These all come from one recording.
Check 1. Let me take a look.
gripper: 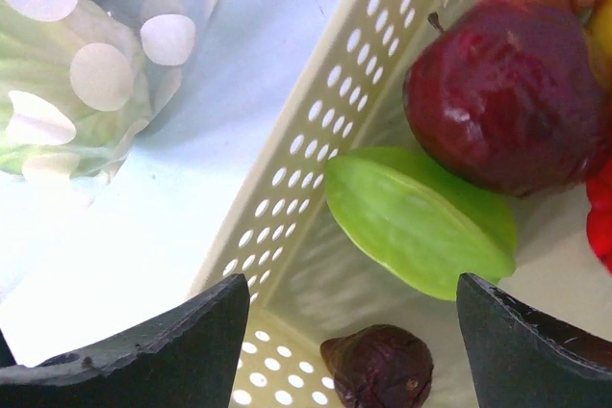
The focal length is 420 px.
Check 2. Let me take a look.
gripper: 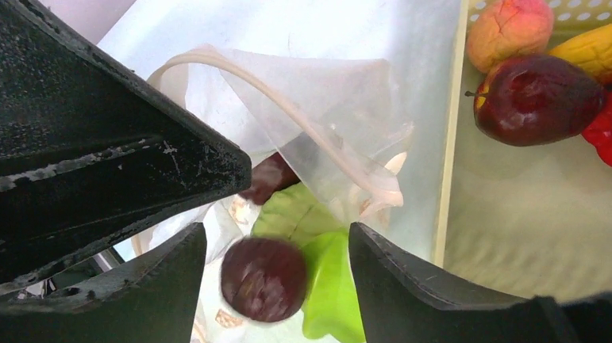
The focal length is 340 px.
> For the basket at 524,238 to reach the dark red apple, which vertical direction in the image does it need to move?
up
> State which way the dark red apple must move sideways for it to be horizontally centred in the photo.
left
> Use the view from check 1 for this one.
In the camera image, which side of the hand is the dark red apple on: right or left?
right
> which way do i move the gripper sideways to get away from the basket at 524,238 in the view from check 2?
left
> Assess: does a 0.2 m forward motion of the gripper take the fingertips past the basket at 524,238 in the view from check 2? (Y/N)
Y
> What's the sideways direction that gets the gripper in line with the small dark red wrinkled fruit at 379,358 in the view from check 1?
right
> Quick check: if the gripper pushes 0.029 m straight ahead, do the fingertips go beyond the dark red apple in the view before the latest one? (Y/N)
N
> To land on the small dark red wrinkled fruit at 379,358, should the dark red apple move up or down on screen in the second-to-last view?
down
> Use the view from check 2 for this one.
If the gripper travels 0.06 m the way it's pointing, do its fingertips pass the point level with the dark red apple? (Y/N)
N
